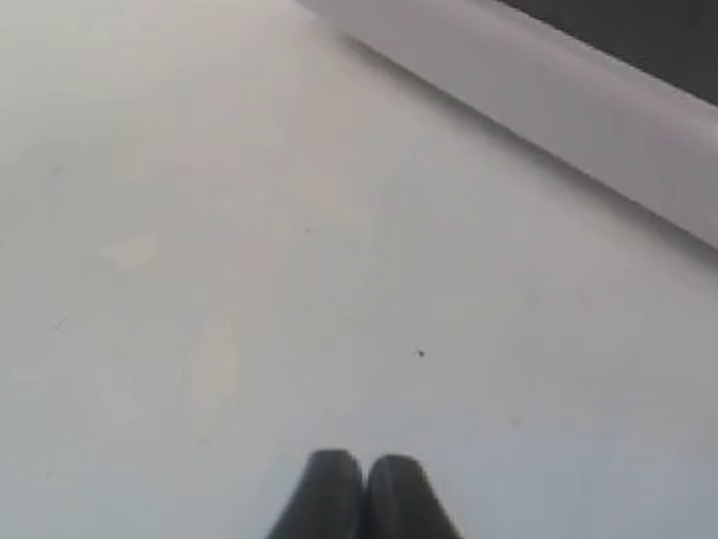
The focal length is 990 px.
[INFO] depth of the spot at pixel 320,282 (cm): 43
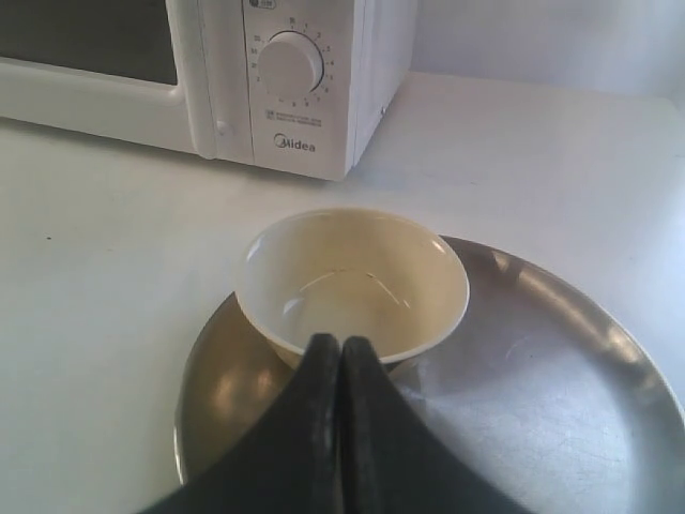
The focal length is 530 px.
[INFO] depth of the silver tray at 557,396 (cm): 28
